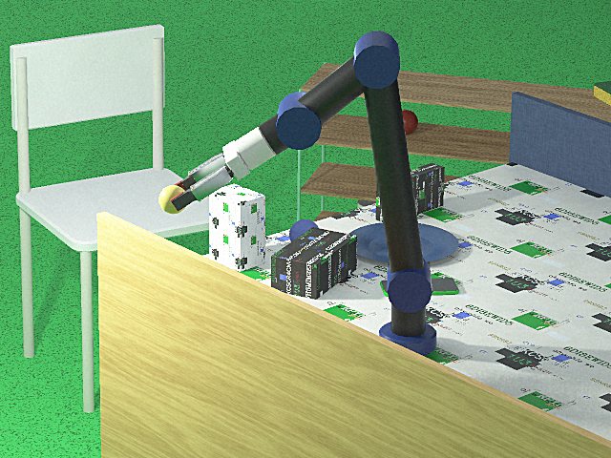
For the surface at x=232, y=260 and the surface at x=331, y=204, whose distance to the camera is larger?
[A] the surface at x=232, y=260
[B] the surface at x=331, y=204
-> B
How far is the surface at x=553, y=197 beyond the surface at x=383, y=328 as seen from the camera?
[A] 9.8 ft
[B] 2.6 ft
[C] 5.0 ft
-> B
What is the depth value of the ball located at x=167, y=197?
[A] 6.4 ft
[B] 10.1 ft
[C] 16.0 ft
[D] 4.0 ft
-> C
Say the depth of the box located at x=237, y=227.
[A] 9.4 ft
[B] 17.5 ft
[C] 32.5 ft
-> B
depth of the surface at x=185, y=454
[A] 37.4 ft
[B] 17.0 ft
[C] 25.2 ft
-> B
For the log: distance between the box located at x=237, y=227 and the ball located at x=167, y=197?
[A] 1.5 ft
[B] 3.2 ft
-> A
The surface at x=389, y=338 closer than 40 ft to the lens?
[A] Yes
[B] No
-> A
